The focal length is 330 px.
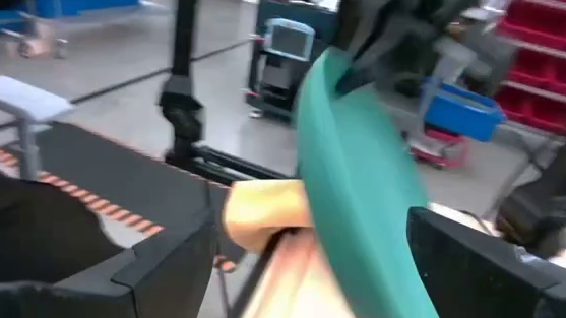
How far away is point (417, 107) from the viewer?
92.58 inches

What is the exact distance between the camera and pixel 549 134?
116.81 inches

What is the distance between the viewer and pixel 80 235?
1.900 feet

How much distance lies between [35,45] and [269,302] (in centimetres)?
366.9

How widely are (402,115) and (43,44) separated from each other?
332.2cm

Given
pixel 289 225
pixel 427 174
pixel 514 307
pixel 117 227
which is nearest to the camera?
pixel 514 307

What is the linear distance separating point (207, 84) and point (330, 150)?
2977 mm

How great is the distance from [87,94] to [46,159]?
89.1 cm

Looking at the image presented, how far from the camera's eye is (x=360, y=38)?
0.897 ft

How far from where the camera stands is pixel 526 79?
288.3cm

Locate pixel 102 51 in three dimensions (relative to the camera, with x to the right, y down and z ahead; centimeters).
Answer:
(-184.9, -110.1, 330.0)

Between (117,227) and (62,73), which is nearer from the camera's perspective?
(117,227)

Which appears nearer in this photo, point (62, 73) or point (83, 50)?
point (62, 73)

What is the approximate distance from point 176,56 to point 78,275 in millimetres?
573

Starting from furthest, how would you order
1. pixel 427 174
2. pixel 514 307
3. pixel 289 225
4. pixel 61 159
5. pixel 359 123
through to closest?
pixel 427 174
pixel 61 159
pixel 289 225
pixel 359 123
pixel 514 307

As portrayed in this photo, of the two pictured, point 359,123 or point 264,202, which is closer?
point 359,123

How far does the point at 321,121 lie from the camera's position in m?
0.17

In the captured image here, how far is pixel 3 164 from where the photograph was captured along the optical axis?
163.6cm

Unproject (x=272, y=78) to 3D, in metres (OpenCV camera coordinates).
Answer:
(-0.079, -0.622, 2.527)

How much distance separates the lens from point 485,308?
0.229 ft

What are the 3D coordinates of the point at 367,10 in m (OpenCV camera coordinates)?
(0.069, -0.121, 0.266)

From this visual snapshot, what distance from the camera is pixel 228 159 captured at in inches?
25.94

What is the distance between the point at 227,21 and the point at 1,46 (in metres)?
2.66
